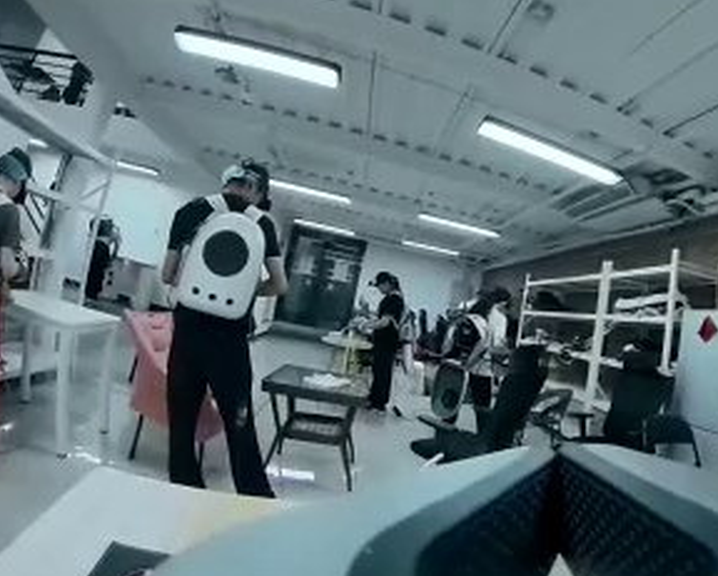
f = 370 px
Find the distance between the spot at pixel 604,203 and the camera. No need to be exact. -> 10 feet
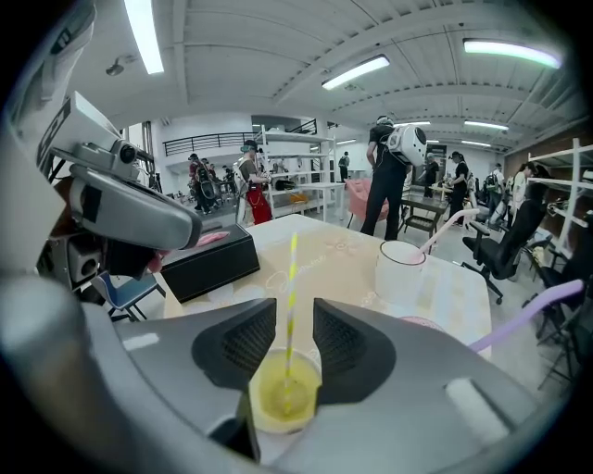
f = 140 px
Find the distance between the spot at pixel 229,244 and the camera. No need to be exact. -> 1 foot
